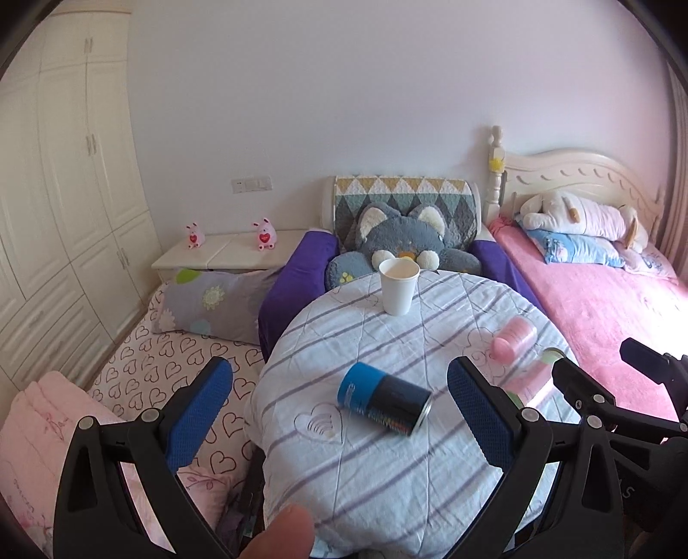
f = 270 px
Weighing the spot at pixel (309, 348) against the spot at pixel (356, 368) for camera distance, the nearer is the spot at pixel (356, 368).
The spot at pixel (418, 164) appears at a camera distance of 1196 mm.
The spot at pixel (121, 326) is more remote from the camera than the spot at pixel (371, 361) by 955 mm.
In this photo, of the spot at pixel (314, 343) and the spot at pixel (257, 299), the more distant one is the spot at pixel (257, 299).
